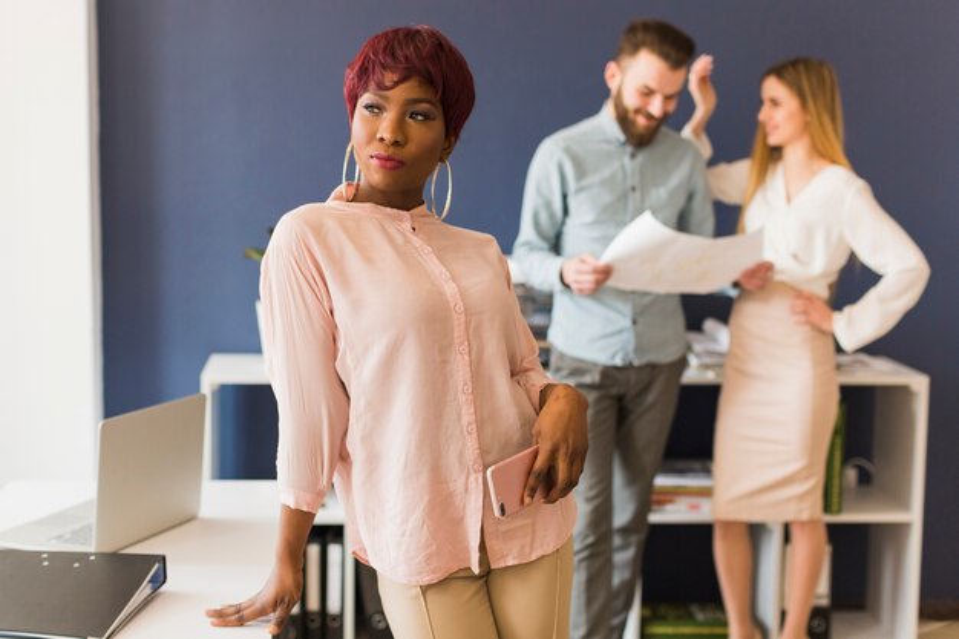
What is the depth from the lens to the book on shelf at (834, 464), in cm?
304.1
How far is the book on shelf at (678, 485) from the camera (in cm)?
307.4
